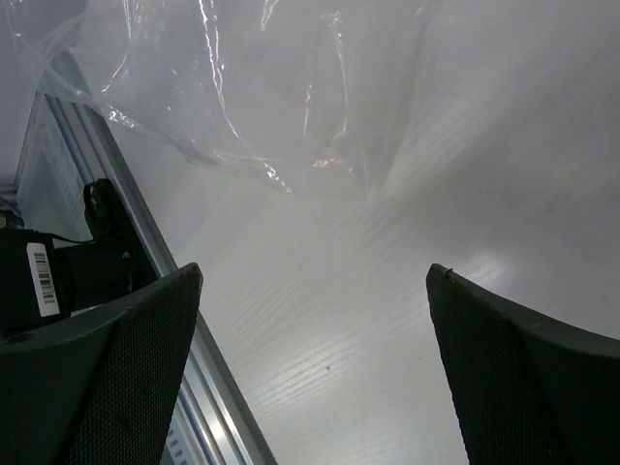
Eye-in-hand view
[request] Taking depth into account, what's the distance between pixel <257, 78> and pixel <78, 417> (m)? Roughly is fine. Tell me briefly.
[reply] Looks like 0.25 metres.
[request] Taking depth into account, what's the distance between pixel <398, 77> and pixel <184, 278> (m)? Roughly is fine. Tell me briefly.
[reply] Looks like 0.16 metres.
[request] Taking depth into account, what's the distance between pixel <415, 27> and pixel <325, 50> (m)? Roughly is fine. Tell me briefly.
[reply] Looks like 0.06 metres.
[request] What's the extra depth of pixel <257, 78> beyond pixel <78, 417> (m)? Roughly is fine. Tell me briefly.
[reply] Pixel <257, 78> is farther by 0.20 metres.
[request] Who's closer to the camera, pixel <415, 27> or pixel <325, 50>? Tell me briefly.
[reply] Pretty sure it's pixel <415, 27>.
